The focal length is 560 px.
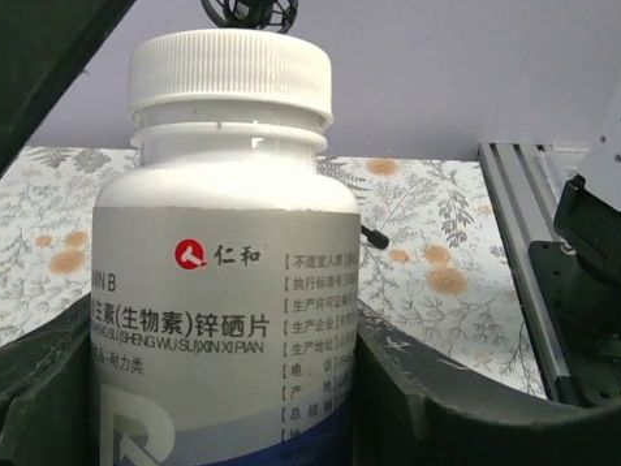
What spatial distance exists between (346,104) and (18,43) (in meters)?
0.692

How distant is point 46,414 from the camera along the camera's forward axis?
0.258ft

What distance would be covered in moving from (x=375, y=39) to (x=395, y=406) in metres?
0.686

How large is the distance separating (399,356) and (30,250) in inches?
24.19

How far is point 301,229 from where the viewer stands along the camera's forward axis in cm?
8.8

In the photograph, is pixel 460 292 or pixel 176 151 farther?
pixel 460 292

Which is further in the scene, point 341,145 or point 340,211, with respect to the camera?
point 341,145

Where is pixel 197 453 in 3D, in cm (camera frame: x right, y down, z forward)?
(-1.7, 3.4, 8.4)

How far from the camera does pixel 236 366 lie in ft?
0.276

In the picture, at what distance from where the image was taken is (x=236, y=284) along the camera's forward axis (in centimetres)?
8.4

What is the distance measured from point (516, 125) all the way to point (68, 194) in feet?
1.967

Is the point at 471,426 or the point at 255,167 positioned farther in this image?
the point at 255,167

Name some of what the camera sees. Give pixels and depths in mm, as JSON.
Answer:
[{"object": "bottle", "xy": [225, 297], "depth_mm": 83}]

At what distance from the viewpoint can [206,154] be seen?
88 millimetres

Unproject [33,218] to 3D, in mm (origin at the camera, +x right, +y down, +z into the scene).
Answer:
(-345, -18, 657)

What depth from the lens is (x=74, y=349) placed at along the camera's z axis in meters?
0.093

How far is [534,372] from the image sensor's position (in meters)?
0.503

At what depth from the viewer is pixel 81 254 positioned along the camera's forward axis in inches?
23.88
